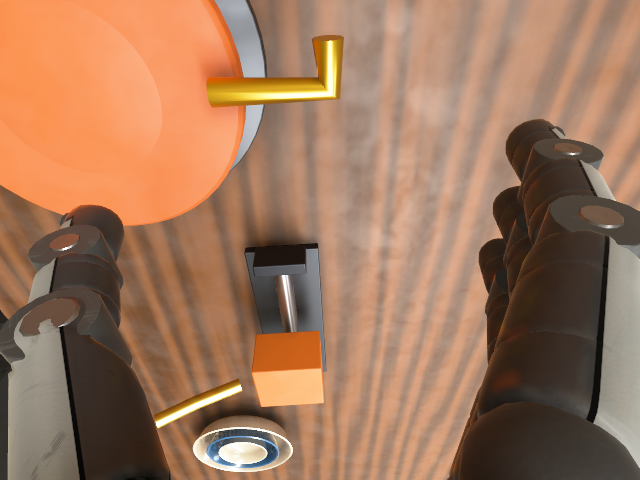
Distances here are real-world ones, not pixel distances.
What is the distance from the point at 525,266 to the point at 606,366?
1.02 inches

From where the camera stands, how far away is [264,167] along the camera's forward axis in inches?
15.57

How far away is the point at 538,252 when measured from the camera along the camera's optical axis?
0.07 m

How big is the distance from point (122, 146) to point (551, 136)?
0.928ft

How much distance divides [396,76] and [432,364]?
1.550 ft

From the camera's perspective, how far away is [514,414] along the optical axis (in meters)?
0.04

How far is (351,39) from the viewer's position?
0.32 m

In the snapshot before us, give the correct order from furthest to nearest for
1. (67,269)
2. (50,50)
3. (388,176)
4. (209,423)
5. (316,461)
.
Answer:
(316,461), (209,423), (388,176), (50,50), (67,269)

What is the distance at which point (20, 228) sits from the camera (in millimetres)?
431

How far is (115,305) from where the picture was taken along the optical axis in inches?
3.96

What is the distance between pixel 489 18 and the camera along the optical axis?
318mm

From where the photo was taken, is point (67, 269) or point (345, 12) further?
point (345, 12)

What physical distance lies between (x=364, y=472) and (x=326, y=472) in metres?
0.09

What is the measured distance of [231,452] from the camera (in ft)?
2.37

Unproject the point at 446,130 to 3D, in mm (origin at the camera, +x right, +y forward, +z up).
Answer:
(128, 378, 110)

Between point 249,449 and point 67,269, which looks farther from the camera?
point 249,449

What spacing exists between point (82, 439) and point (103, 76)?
0.26 meters

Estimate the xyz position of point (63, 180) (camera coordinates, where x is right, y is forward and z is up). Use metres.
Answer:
(-0.209, 0.305, 0.048)

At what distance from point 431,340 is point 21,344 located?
0.58 meters

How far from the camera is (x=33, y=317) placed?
0.08 m

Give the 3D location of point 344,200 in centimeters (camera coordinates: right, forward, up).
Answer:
(2.8, 42.4, 4.5)

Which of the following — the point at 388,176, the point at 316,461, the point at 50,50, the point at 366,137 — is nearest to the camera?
the point at 50,50

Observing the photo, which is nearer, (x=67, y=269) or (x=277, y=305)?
(x=67, y=269)
